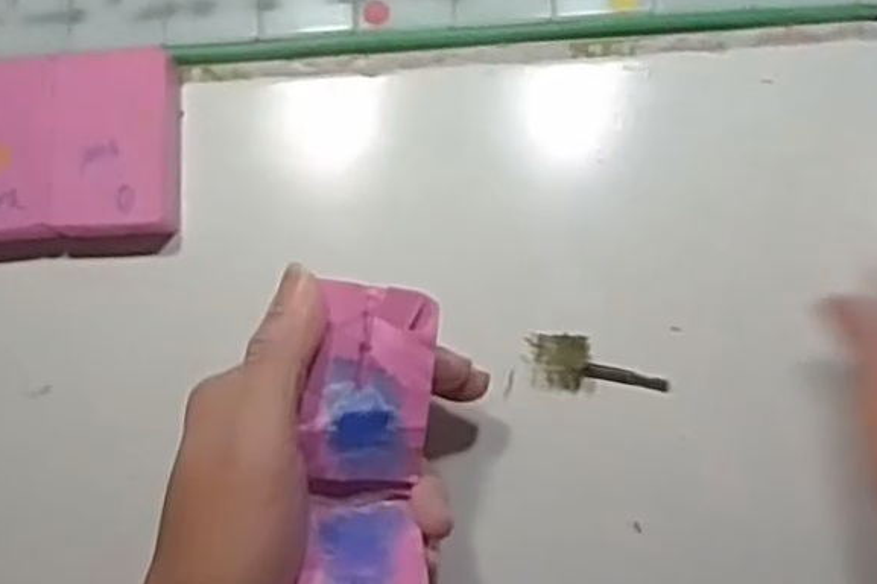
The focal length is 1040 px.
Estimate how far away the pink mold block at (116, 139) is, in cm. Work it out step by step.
Edge pixels: (117, 51), (114, 253)
Actual size ~ 7.8 cm
Size in pixels = sqrt((117 - 114)**2 + (253 - 51)**2) = 202 px
Distance = focal length * actual size / size in pixels = 1040 * 7.8 / 202 = 40.2 cm
